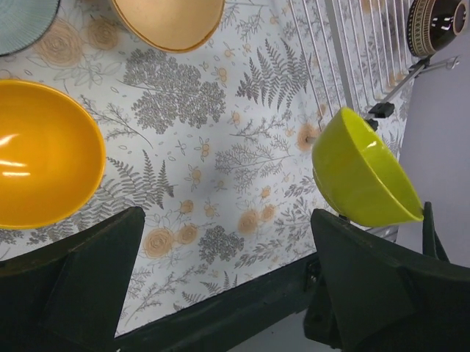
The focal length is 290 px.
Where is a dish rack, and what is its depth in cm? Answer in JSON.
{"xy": [364, 31], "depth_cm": 50.4}
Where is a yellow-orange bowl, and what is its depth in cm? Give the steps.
Position in the image: (53, 154)
Opposite edges: (52, 89), (52, 223)
Apparent size = 223 - 89 = 134 px
Real size: about 10.4 cm
Depth = focal length * real size / apparent size = 290 * 10.4 / 134 = 22.5 cm
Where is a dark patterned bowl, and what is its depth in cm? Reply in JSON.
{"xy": [436, 21], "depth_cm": 47.3}
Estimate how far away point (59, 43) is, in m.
0.253
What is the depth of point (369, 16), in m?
0.505
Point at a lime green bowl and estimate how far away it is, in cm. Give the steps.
Position in the image: (361, 180)
Opposite edges: (324, 130), (394, 224)
Apparent size = sqrt((394 - 324)^2 + (224 - 130)^2) = 117 px
Real size: about 9.2 cm
Depth = focal length * real size / apparent size = 290 * 9.2 / 117 = 22.8 cm
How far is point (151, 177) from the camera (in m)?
0.335
